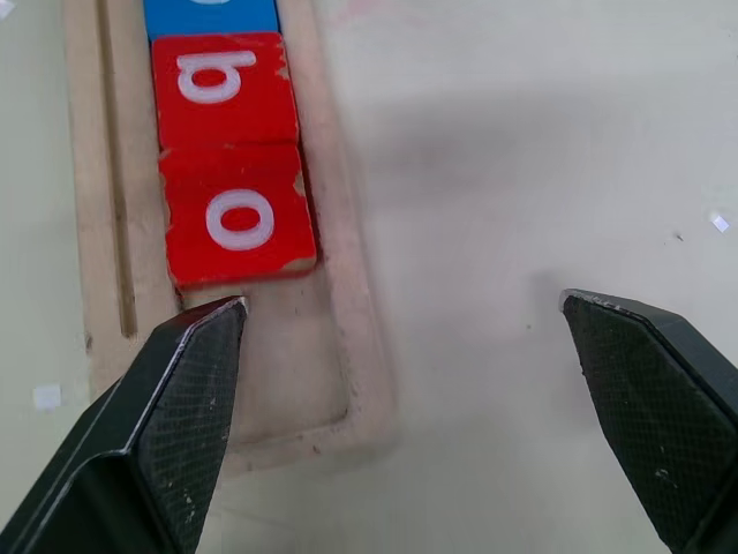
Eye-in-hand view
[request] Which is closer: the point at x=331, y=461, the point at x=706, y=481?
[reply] Pretty sure it's the point at x=706, y=481.
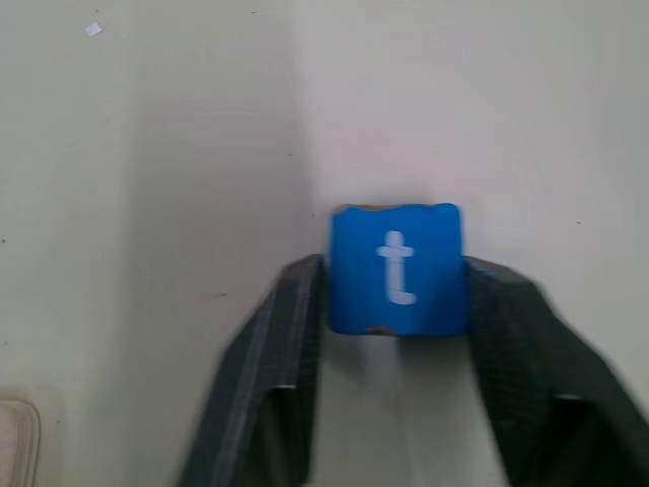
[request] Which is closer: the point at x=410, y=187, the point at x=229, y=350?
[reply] Pretty sure it's the point at x=229, y=350.
